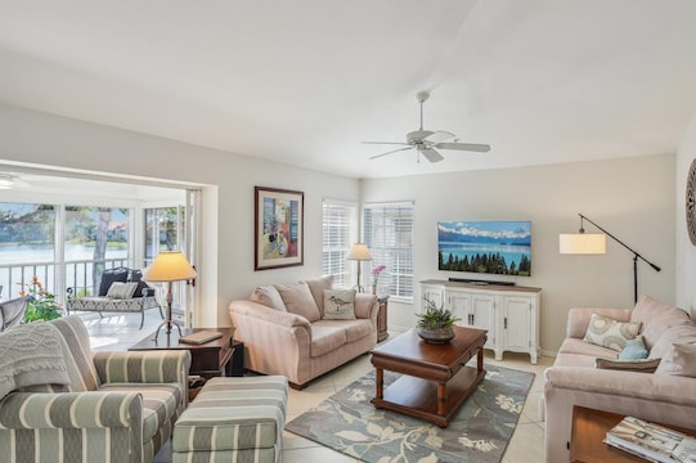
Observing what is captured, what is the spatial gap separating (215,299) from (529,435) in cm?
317

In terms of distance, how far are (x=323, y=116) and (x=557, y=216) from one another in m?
3.11

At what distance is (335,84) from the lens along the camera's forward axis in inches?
116

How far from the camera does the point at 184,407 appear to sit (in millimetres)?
2714

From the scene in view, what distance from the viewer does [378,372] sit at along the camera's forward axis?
3.11 m

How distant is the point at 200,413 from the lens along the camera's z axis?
2.19m

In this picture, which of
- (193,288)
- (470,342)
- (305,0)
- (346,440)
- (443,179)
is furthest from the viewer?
(443,179)

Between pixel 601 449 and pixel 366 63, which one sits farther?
pixel 366 63

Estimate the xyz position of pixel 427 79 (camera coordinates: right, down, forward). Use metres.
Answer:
(0.66, -1.25, 2.92)

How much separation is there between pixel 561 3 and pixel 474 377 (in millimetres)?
3183

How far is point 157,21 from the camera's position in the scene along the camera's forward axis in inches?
81.9

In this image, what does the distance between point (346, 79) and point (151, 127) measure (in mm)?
1792

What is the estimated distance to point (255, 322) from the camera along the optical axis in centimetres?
373

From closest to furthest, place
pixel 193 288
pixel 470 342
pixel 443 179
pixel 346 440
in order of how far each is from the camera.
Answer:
pixel 346 440
pixel 470 342
pixel 193 288
pixel 443 179

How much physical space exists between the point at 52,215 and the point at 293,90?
4797mm

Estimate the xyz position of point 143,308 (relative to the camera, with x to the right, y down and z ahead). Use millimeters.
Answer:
(-2967, 1112, 5413)

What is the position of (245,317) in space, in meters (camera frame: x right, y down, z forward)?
(-1.06, 0.89, 3.81)

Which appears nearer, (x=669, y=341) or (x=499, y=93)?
(x=669, y=341)

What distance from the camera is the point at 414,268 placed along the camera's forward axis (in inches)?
215

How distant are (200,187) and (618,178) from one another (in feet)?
15.5

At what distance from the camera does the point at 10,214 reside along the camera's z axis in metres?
5.18

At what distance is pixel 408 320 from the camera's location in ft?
18.2

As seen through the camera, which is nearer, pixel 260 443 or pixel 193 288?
pixel 260 443
